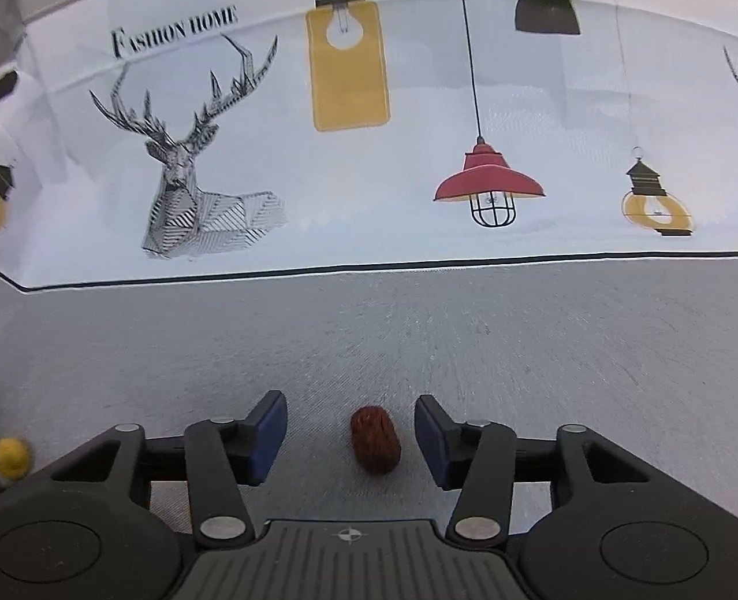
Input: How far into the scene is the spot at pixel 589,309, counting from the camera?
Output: About 237 mm.
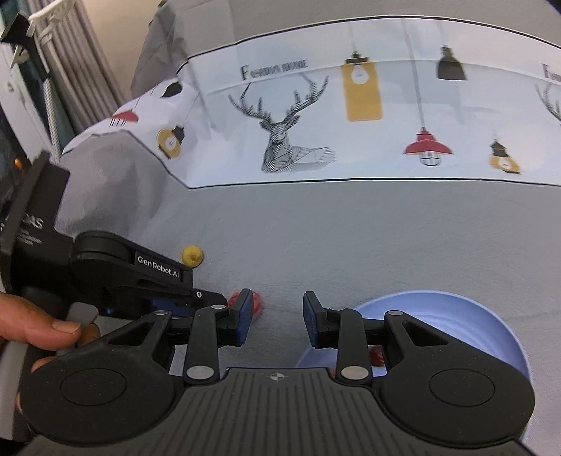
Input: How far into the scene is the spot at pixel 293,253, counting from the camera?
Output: About 298 mm.
